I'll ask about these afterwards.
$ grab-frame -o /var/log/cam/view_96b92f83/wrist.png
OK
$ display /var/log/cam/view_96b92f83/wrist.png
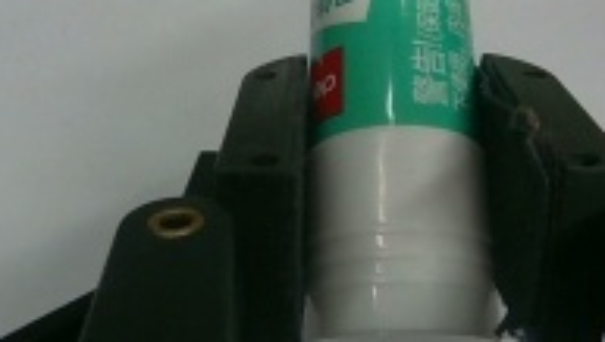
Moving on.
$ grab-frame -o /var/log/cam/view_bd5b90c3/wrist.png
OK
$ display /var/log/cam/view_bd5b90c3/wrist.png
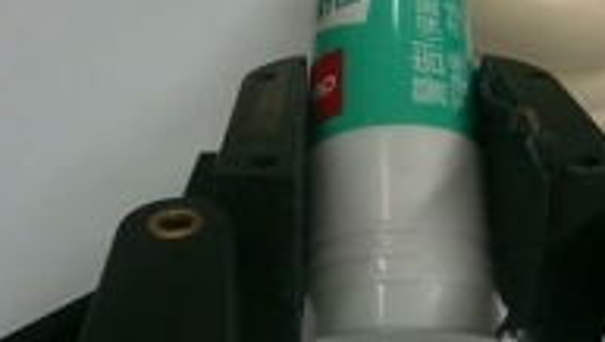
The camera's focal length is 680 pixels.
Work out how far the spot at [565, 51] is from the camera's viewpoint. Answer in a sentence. In this image, the depth of the spot at [565, 51] is roughly 186 millimeters.
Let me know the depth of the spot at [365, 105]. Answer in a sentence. Seen from the camera, the spot at [365, 105] lies at a depth of 86 millimeters.
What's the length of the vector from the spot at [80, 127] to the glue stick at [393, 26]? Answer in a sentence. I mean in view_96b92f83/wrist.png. As the crow flies, the spot at [80, 127] to the glue stick at [393, 26] is 145 millimeters.
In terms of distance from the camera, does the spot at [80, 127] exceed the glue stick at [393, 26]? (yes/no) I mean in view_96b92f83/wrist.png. Yes
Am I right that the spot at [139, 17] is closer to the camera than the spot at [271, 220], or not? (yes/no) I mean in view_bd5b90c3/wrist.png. No
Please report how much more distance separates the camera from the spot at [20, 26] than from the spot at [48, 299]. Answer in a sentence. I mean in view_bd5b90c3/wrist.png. Along the optical axis, the spot at [20, 26] is offset behind the spot at [48, 299] by 51 millimeters.
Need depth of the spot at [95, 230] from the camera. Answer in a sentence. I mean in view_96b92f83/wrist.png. The depth of the spot at [95, 230] is 192 millimeters.
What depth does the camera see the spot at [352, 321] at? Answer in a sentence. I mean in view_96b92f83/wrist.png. The spot at [352, 321] sits 78 millimeters from the camera.
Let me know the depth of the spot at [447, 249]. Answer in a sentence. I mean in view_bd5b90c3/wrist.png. From where the picture was taken, the spot at [447, 249] is about 83 millimeters away.
